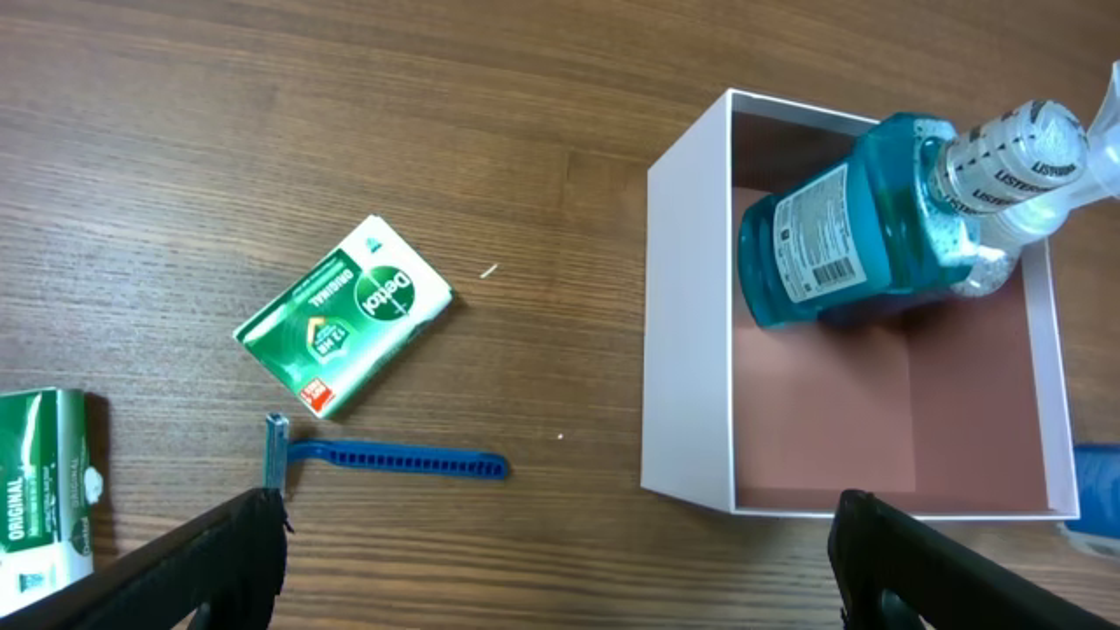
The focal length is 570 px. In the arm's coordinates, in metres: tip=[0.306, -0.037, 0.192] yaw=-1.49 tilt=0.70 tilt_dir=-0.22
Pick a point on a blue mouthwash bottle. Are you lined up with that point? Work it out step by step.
Blue mouthwash bottle: pixel (856, 237)
Spot straight below the gripper: (460, 460)
Offset right in the image: about 0.164 m
Offset up in the image: about 0.102 m
Image right, in the arm's axes = (cos(yaw), sin(yaw)) = (cos(-1.49), sin(-1.49)) = (0.081, -0.997)
Image up, in the arm's axes = (-sin(yaw), cos(yaw)) = (0.997, 0.081)
Move = offset right * image right + offset up * image up = 0.164 * (0.081, -0.997) + 0.102 * (0.997, 0.081) = (0.115, -0.155) m
New position = tip + move = (0.306, -0.037) + (0.115, -0.155) = (0.421, -0.192) m
Distance to move = sqrt(0.115^2 + (-0.155)^2) = 0.193 m
Lined up (within 0.02 m)? 0.193 >= 0.02, so no
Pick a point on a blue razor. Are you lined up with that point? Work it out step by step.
Blue razor: pixel (387, 459)
Spot straight below the gripper: (460, 460)
Offset right in the image: about -0.036 m
Offset up in the image: about 0.001 m
Image right, in the arm's axes = (cos(yaw), sin(yaw)) = (cos(-1.49), sin(-1.49)) = (0.081, -0.997)
Image up, in the arm's axes = (-sin(yaw), cos(yaw)) = (0.997, 0.081)
Move = offset right * image right + offset up * image up = -0.036 * (0.081, -0.997) + 0.001 * (0.997, 0.081) = (-0.002, 0.036) m
New position = tip + move = (0.306, -0.037) + (-0.002, 0.036) = (0.304, -0.001) m
Distance to move = sqrt((-0.002)^2 + 0.036^2) = 0.036 m
Lined up (within 0.02 m)? 0.036 >= 0.02, so no
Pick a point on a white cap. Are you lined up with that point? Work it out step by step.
White cap: pixel (1033, 151)
Spot straight below the gripper: (460, 460)
Offset right in the image: about 0.167 m
Offset up in the image: about 0.107 m
Image right, in the arm's axes = (cos(yaw), sin(yaw)) = (cos(-1.49), sin(-1.49)) = (0.081, -0.997)
Image up, in the arm's axes = (-sin(yaw), cos(yaw)) = (0.997, 0.081)
Move = offset right * image right + offset up * image up = 0.167 * (0.081, -0.997) + 0.107 * (0.997, 0.081) = (0.120, -0.158) m
New position = tip + move = (0.306, -0.037) + (0.120, -0.158) = (0.426, -0.195) m
Distance to move = sqrt(0.120^2 + (-0.158)^2) = 0.198 m
Lined up (within 0.02 m)? 0.198 >= 0.02, so no
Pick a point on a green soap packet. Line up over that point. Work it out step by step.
Green soap packet: pixel (343, 317)
Spot straight below the gripper: (460, 460)
Offset right in the image: about -0.059 m
Offset up in the image: about 0.066 m
Image right, in the arm's axes = (cos(yaw), sin(yaw)) = (cos(-1.49), sin(-1.49)) = (0.081, -0.997)
Image up, in the arm's axes = (-sin(yaw), cos(yaw)) = (0.997, 0.081)
Move = offset right * image right + offset up * image up = -0.059 * (0.081, -0.997) + 0.066 * (0.997, 0.081) = (0.061, 0.064) m
New position = tip + move = (0.306, -0.037) + (0.061, 0.064) = (0.367, 0.027) m
Distance to move = sqrt(0.061^2 + 0.064^2) = 0.088 m
Lined up before moving (within 0.02 m)? 0.088 >= 0.02, so no
